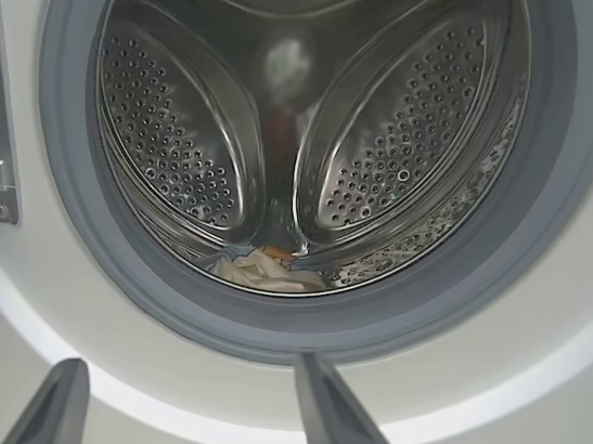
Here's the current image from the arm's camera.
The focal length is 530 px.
1. The surface at (529, 148) is how far from the surface at (254, 340)?
(a) 53 millimeters
(b) 213 millimeters
(c) 106 millimeters
b
2. The surface at (121, 257) is how far from the surface at (419, 31)?
(a) 130 millimeters
(b) 297 millimeters
(c) 450 millimeters
(d) 197 millimeters
c
3. The surface at (13, 393) is how far from the surface at (340, 313)?
(a) 158 millimeters
(b) 398 millimeters
(c) 632 millimeters
(d) 251 millimeters
d
4. does the surface at (340, 313) sit further than 1000 millimeters away from the lens
(a) Yes
(b) No
b
5. Depth estimate for the surface at (121, 257), please.
(a) 696 millimeters
(b) 170 millimeters
(c) 344 millimeters
(d) 1409 millimeters
c
6. Which of the surface at (419, 31) and the surface at (13, 393) is the camera farther from?
(a) the surface at (419, 31)
(b) the surface at (13, 393)
a
